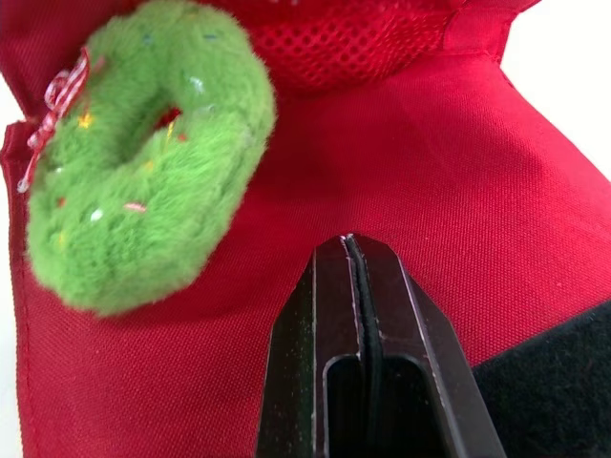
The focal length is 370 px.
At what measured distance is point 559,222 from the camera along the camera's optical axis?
10.0 centimetres

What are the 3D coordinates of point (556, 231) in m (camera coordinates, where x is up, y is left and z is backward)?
(-0.001, -0.067, -0.099)

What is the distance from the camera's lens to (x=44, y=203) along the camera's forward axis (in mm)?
74

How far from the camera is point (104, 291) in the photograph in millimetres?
71

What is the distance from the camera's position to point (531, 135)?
11.6 cm

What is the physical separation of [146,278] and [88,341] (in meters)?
0.028

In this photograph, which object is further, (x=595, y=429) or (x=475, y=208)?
(x=475, y=208)

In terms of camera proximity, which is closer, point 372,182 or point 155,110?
point 155,110

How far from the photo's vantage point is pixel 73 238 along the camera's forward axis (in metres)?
0.069

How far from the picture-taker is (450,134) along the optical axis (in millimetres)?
118

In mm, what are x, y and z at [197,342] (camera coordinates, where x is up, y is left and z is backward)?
(-25, 24, -82)

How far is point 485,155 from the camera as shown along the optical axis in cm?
11.2

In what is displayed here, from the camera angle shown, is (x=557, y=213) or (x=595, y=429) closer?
(x=595, y=429)

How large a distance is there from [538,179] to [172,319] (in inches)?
4.16

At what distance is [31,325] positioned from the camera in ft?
0.290

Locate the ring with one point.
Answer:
(143, 153)
